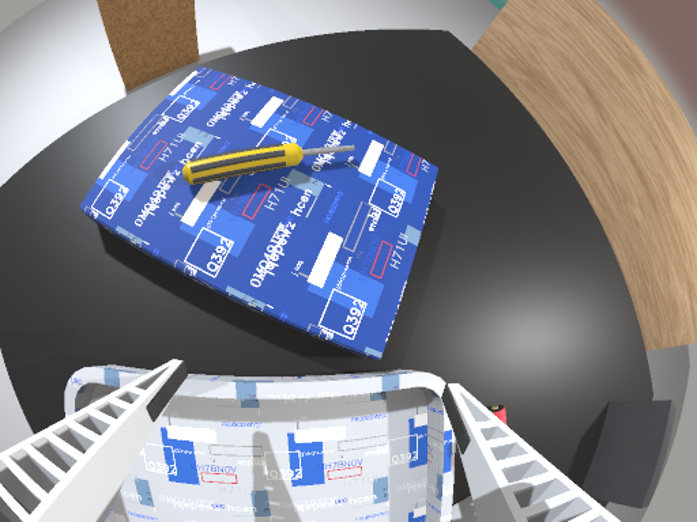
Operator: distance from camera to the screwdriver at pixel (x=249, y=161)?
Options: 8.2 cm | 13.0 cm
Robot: 13.0 cm
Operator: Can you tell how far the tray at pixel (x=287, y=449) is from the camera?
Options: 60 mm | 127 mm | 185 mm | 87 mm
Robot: 127 mm
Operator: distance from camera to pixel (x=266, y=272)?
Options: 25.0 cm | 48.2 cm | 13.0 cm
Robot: 13.0 cm
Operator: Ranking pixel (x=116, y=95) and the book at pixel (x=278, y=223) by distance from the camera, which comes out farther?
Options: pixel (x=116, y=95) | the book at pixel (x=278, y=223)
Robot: pixel (x=116, y=95)
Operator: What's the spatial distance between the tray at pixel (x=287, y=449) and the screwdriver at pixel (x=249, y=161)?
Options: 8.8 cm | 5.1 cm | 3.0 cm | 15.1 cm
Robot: 15.1 cm
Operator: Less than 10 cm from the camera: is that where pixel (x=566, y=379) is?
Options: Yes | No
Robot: No
